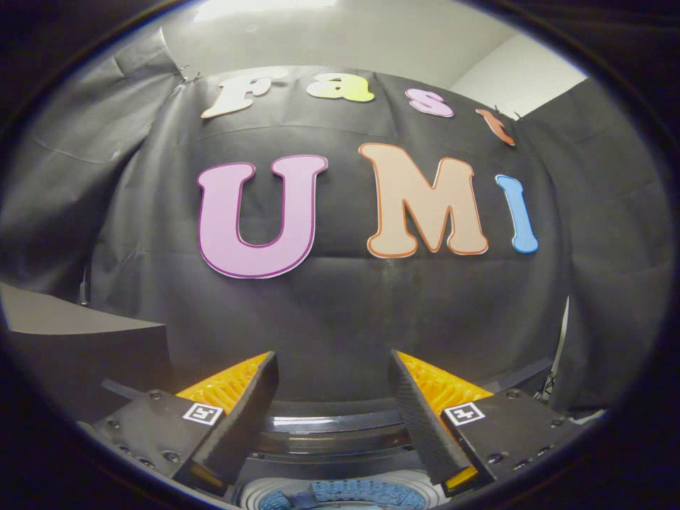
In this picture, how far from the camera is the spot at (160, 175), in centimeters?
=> About 41.8 cm.
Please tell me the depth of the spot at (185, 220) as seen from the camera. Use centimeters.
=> About 41.5 cm.
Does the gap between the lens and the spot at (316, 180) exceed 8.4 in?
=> Yes.
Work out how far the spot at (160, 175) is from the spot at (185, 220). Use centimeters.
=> About 19.1 cm.
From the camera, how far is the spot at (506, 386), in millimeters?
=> About 391 mm.
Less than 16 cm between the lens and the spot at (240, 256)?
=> No.
